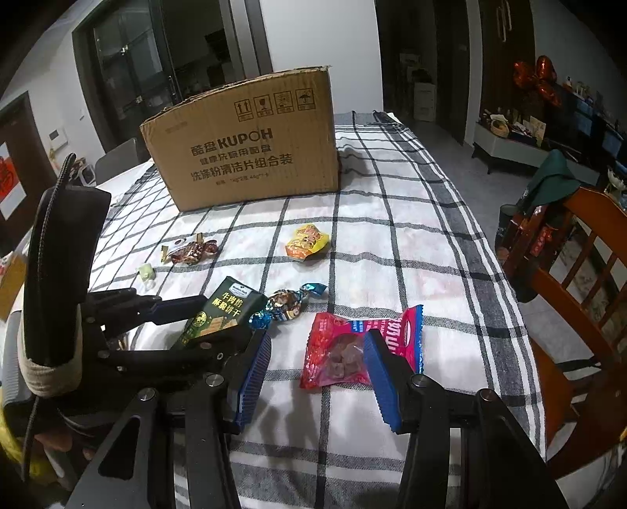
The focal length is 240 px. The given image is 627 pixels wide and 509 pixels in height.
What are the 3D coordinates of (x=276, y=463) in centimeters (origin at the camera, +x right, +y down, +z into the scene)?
(-2.5, 11.8, 11.1)

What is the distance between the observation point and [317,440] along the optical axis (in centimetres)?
12.0

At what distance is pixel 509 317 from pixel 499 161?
2346 millimetres

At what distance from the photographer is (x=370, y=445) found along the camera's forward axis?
114mm

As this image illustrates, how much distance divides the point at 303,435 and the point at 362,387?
4.8cm

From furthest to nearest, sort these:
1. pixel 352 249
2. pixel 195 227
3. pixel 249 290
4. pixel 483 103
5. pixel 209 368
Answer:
pixel 483 103 → pixel 195 227 → pixel 352 249 → pixel 249 290 → pixel 209 368

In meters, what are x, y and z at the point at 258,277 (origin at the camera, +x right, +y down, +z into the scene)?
(-0.052, 0.007, 0.212)

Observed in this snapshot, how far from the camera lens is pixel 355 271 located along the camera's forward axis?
0.201 m

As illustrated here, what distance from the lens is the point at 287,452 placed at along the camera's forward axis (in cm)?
11.6

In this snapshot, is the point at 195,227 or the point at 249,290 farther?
the point at 195,227

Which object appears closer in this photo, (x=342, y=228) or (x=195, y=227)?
(x=342, y=228)

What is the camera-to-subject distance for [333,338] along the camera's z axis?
145 mm

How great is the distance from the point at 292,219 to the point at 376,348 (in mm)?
192

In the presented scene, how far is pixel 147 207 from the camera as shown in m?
0.363

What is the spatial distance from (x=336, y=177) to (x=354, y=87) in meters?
1.212

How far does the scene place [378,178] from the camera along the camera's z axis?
0.297 m

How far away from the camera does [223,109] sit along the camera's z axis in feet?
0.650
